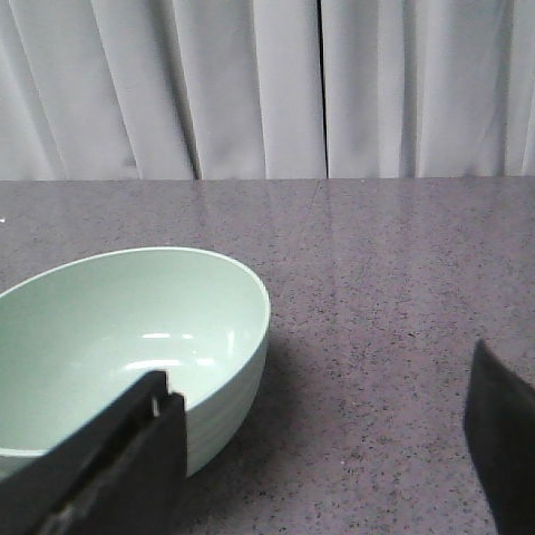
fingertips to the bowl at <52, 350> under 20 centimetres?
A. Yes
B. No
B

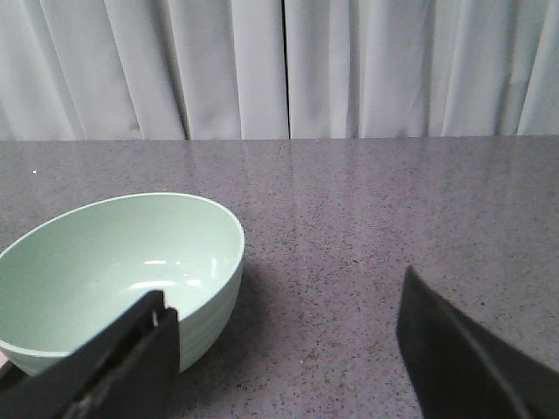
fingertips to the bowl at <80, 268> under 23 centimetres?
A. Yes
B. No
B

